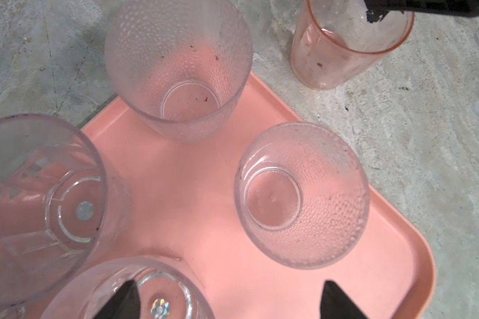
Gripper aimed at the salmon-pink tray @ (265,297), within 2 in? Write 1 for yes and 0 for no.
0

